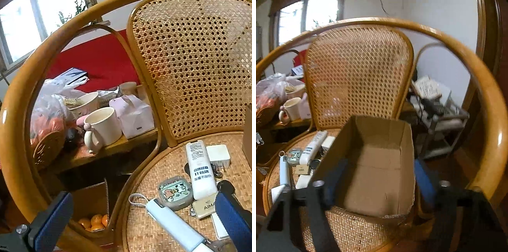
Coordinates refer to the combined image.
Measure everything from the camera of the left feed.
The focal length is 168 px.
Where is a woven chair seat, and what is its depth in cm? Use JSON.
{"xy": [160, 240], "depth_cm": 22.9}
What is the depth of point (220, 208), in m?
0.097
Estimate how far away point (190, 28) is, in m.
0.314
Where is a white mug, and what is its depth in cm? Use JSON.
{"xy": [102, 129], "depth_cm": 46.3}
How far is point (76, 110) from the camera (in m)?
0.610
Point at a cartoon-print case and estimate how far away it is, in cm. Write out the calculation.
Pixel: (174, 192)
Edge pixels: (158, 198), (192, 189)
Apparent span = sqrt((192 - 158)^2 + (198 - 189)^2) = 35 px
Actual span: about 5.9 cm
Distance = focal length * actual span / apparent span = 168 * 5.9 / 35 = 28.3 cm
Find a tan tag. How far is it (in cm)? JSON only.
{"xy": [205, 208], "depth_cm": 23.7}
